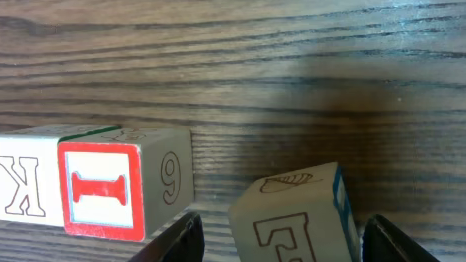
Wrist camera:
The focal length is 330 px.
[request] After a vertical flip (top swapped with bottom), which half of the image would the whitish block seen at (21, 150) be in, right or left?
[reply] Left
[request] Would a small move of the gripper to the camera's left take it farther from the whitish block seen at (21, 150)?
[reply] No
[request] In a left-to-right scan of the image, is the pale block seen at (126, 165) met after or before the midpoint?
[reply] Before
